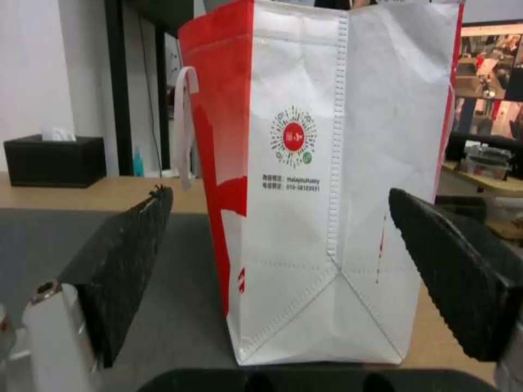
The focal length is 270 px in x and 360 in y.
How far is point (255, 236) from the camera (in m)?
0.273
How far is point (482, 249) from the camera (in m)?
0.079
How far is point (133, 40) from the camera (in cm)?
110.0
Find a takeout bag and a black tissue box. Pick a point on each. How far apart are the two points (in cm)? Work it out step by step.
Takeout bag: at (321, 180), depth ~ 26.5 cm
Black tissue box: at (54, 160), depth ~ 72.2 cm
Offset across the image ~ 63.2 cm
Depth offset = 72.2 - 26.5 = 45.7 cm
Total distance = sqrt(offset across the image**2 + depth offset**2) = sqrt(63.2**2 + 45.7**2) = 78.0 cm
